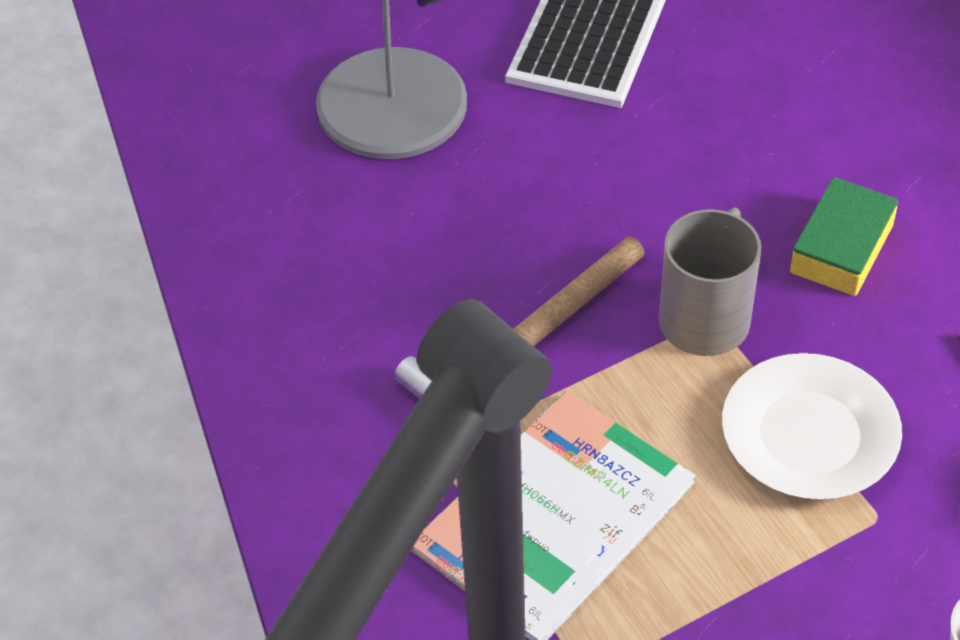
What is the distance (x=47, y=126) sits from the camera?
124.26 inches

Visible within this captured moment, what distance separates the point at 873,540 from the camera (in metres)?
1.631

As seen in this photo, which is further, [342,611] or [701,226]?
[701,226]

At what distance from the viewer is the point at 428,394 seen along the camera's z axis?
1024mm

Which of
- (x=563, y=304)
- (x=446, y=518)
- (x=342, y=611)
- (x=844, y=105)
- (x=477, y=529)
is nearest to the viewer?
(x=342, y=611)

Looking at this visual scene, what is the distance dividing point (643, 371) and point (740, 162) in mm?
294

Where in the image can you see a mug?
(703, 302)

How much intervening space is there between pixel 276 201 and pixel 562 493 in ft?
1.528

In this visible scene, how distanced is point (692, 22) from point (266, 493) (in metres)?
0.751

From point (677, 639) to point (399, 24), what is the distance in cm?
81.7

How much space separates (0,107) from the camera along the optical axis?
3.187 m

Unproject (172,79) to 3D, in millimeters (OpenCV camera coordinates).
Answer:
(-335, -262, 2016)

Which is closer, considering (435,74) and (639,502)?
(639,502)

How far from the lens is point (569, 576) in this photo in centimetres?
160.1

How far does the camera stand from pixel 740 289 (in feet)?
5.562

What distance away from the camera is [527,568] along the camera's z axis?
1.607m

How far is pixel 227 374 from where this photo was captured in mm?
1762

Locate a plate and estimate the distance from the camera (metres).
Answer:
[812,426], 1.703 metres

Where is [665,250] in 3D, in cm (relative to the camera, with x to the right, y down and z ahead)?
(17.1, -6.4, 170.2)
